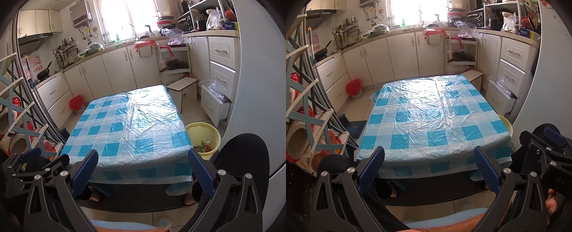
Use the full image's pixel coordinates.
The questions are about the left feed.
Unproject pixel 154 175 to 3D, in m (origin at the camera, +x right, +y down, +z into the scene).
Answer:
(0.032, 0.162, 0.289)

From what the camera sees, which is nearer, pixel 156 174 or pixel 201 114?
pixel 156 174

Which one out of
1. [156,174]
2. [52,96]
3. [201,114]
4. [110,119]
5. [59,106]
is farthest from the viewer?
[59,106]

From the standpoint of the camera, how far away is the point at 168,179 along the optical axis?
282 mm

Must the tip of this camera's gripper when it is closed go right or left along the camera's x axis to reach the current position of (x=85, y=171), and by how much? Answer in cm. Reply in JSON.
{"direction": "left", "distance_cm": 5.3}

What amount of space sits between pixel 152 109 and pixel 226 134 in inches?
18.04

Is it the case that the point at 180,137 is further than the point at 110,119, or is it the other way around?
the point at 110,119

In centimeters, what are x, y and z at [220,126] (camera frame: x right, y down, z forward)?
(67.9, 5.8, 79.4)

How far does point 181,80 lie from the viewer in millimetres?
1079

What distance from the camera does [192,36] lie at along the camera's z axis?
0.79m

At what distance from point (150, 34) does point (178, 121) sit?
1.46 metres

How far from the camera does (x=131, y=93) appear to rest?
62.9 cm

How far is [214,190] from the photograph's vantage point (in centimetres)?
5.3

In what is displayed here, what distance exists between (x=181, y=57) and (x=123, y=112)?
48.01 inches

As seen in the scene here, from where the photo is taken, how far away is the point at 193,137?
0.60 m

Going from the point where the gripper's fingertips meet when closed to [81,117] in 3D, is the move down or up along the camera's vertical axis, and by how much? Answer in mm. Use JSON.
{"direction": "up", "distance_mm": 48}

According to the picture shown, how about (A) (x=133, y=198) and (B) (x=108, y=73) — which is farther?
(B) (x=108, y=73)

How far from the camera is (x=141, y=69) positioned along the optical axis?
137.3cm

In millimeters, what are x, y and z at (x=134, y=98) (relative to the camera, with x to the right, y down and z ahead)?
(-42, -110, 571)

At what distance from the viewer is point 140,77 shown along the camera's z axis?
1.45 meters

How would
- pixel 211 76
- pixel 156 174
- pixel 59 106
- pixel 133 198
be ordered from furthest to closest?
1. pixel 59 106
2. pixel 211 76
3. pixel 133 198
4. pixel 156 174

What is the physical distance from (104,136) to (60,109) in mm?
1348

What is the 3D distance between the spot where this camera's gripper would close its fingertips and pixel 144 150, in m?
0.18

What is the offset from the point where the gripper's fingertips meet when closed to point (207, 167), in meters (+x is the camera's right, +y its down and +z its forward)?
(0.052, 0.003, -0.056)

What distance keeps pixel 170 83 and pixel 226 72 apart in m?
0.80

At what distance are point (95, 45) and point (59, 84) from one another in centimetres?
78.0

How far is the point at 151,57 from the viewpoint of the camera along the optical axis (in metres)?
1.26
